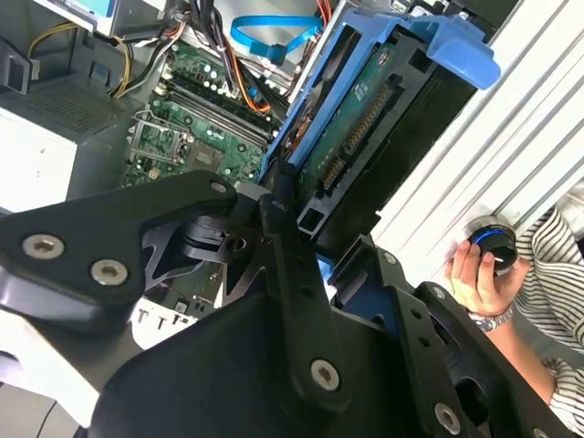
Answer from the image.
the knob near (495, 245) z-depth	48.2 cm.
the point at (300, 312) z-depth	7.4 cm.
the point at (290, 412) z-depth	6.0 cm.
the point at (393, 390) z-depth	7.5 cm.
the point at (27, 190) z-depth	36.1 cm.
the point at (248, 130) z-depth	44.4 cm.
